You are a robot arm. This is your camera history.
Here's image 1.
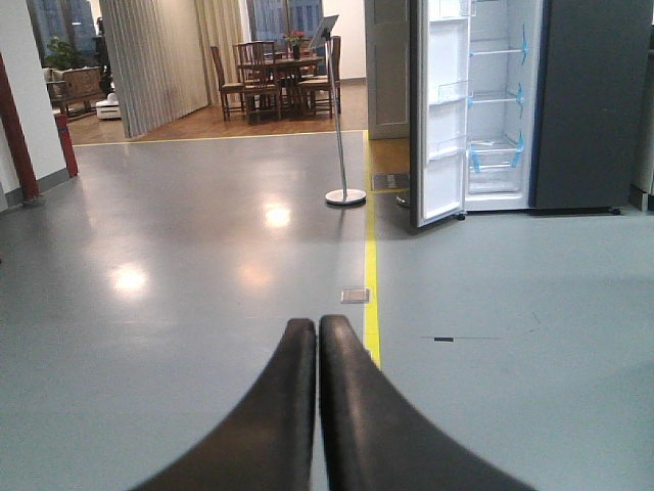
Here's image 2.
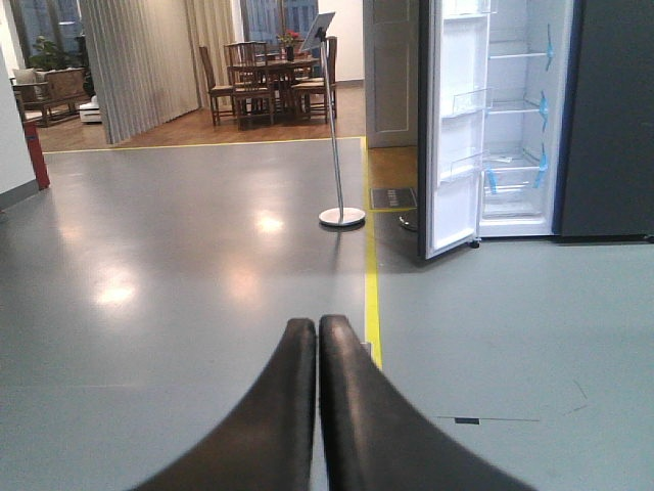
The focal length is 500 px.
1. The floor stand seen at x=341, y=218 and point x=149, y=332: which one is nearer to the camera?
Point x=149, y=332
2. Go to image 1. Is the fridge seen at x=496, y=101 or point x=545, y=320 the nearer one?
Point x=545, y=320
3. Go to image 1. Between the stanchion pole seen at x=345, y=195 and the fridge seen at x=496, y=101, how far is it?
1.05 m
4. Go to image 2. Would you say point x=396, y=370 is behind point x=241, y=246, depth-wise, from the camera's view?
No
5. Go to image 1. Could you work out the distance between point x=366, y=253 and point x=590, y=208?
1.28 m
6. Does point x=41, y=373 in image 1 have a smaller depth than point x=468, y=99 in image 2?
Yes
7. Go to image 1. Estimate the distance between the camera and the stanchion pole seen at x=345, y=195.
3.26 m
